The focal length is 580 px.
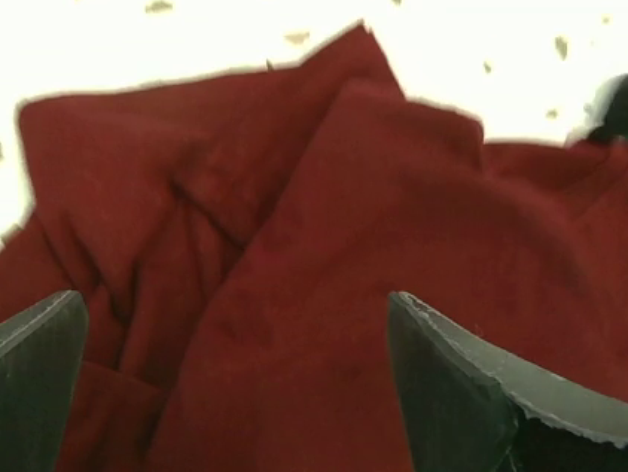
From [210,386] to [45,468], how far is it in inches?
3.43

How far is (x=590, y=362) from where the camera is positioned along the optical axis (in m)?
0.290

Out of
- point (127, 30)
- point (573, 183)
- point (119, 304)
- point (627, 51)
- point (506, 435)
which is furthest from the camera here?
point (627, 51)

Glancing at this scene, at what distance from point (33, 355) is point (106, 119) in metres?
0.151

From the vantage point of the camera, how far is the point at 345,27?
0.326m

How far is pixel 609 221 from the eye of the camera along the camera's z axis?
33.7 cm

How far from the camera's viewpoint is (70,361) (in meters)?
0.132

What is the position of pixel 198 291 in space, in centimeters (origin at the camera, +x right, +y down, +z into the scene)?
(-4.6, 2.2, 22.7)

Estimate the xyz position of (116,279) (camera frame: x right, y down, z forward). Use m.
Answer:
(-0.075, 0.016, 0.216)

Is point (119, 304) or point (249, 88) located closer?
point (119, 304)

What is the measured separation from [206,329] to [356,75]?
0.156m

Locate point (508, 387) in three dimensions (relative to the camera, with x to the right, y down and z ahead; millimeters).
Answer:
(28, 22, 88)

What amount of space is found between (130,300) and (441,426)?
14.5cm

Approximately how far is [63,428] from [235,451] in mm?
89

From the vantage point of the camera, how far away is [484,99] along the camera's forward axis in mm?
354

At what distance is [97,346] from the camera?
209 mm

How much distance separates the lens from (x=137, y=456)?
197 millimetres

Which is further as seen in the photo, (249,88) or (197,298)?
(249,88)

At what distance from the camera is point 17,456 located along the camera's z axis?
103 millimetres

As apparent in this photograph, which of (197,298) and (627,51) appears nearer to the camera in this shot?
(197,298)

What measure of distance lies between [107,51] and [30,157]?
6.9 cm

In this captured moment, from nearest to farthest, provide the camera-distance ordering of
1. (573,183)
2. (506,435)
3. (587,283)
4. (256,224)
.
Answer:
(506,435), (256,224), (587,283), (573,183)

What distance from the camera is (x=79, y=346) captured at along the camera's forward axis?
5.47 inches
